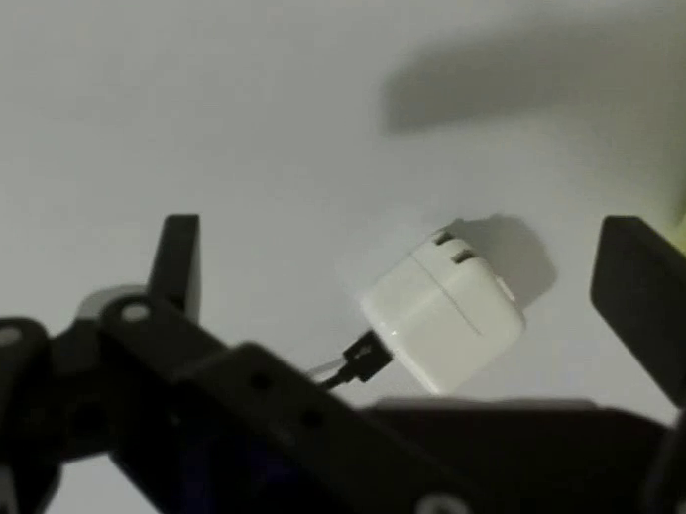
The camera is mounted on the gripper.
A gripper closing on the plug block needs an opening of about 5.0 centimetres.
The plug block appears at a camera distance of 27.5 centimetres.
